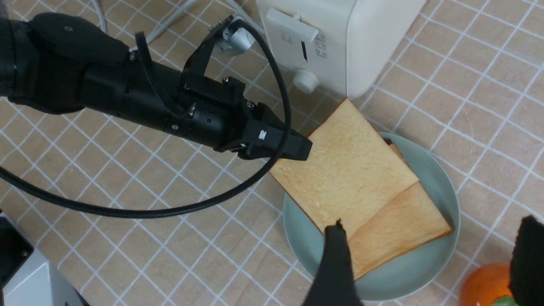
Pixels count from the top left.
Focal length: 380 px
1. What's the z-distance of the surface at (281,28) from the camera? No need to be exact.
Roughly 0.38 meters.
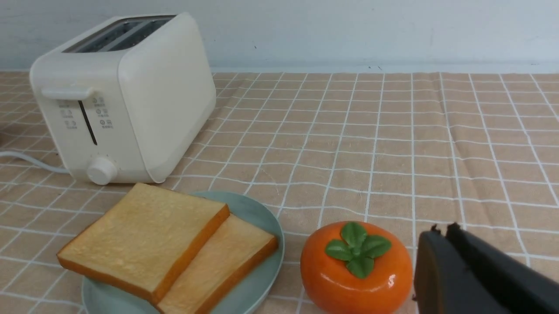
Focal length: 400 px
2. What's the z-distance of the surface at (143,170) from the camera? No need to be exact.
Roughly 0.46 meters.
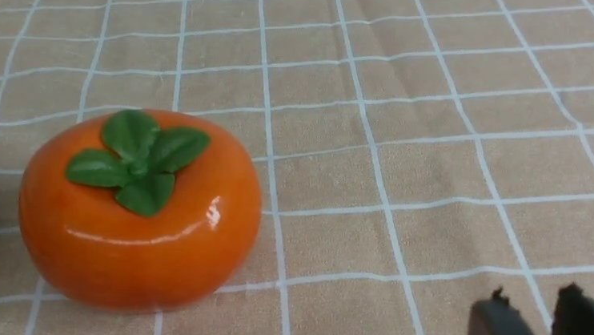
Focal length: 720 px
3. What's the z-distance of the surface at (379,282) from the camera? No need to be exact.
Roughly 0.28 meters.
